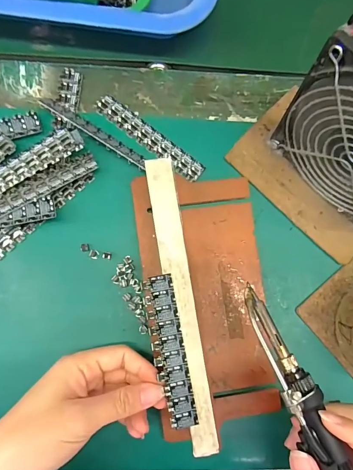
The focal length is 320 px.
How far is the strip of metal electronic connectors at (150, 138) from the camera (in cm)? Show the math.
Edges: (100, 99), (200, 176)
Actual span ≈ 11.2 cm
Span in the image = sqrt((200 - 100)^2 + (176 - 99)^2) = 126 px
Distance from the camera = focal length * actual span / span in the image = 320 * 11.2 / 126 = 28.4 cm
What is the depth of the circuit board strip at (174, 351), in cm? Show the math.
Edges: (154, 276), (183, 428)
Actual span ≈ 11.2 cm
Span in the image = sqrt((183 - 154)^2 + (428 - 276)^2) = 155 px
Distance from the camera = focal length * actual span / span in the image = 320 * 11.2 / 155 = 23.1 cm
